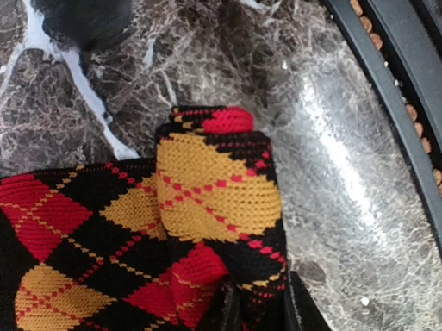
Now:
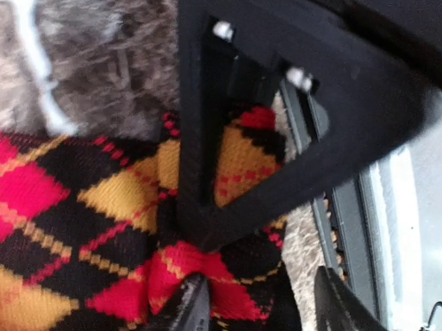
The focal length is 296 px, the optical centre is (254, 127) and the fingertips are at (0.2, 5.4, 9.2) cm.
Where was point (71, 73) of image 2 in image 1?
[122, 105]
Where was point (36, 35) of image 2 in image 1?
[88, 81]
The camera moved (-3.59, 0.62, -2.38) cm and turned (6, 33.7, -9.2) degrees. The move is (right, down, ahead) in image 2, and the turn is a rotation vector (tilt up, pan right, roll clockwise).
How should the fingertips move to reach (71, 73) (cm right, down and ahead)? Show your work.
In image 1: (122, 105)
Lens distortion: significant, but it mostly cancels in the depth
With the camera's turn undone = (122, 105) rotated by (-6, -33.7, 9.2) degrees = (-201, 77)
Parallax in x = -201 - 71 = -272 px
Pixels from centre = -201 - 254 = -455 px
Depth = (focal length * move right - pixels from centre * move ahead) / parallax = (296 * (-3.59) - (-455) * (-2.38)) / (-272) = (-1062.64 - 1082.9) / (-272) = -2145.54 / (-272) = 7.9 cm
Right of the camera ≈ -5.7 cm
Down from the camera ≈ -1.7 cm
From the fingertips = (right, down, depth) - fingertips = (-5.7, -1.7, 7.9) - (0.2, 5.4, 9.2) = (-5.9, -7.1, -1.3) cm
If I closed now, would that point be between the fingertips? no
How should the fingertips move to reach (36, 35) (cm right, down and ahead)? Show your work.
In image 1: (88, 81)
Lens distortion: significant, but it mostly cancels in the depth
With the camera's turn undone = (88, 81) rotated by (-6, -33.7, 9.2) degrees = (-290, 18)
Parallax in x = -290 - 36 = -326 px
Pixels from centre = -290 - 254 = -544 px
Depth = (focal length * move right - pixels from centre * move ahead) / parallax = (296 * (-3.59) - (-544) * (-2.38)) / (-326) = (-1062.64 - 1294.72) / (-326) = -2357.36 / (-326) = 7.2 cm
Right of the camera ≈ -6.8 cm
Down from the camera ≈ -2.9 cm
From the fingertips = (right, down, depth) - fingertips = (-6.8, -2.9, 7.2) - (0.2, 5.4, 9.2) = (-7.0, -8.3, -2.0) cm
If I closed now, would that point be between the fingertips? no
